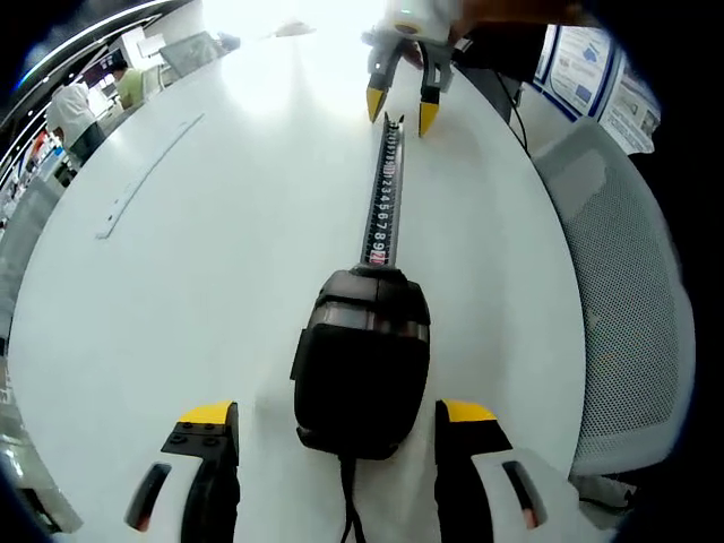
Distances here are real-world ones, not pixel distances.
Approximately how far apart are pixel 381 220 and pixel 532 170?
0.833 ft

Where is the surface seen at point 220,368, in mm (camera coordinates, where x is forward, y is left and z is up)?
(150, 95, -61)

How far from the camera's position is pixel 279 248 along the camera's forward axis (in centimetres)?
18.6

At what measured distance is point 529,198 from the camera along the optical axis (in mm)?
208

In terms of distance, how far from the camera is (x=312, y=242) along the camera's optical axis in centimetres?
18.7

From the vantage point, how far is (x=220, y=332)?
160 millimetres

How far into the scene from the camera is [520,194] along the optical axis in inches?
8.27

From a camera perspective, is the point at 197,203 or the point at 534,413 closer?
the point at 534,413

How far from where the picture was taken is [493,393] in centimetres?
13.6

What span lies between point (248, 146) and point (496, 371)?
14.12 inches

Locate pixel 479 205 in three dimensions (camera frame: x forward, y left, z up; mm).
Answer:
(201, -127, 78)

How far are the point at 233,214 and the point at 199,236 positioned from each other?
41 mm

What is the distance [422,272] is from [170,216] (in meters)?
0.277

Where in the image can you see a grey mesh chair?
[634,318]

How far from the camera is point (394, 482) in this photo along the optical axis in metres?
0.116

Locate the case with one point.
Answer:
[362, 362]

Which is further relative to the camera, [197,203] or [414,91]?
[414,91]

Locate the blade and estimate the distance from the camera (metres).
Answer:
(385, 192), 0.206 metres

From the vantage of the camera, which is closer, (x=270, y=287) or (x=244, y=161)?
(x=270, y=287)

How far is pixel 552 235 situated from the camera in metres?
0.188
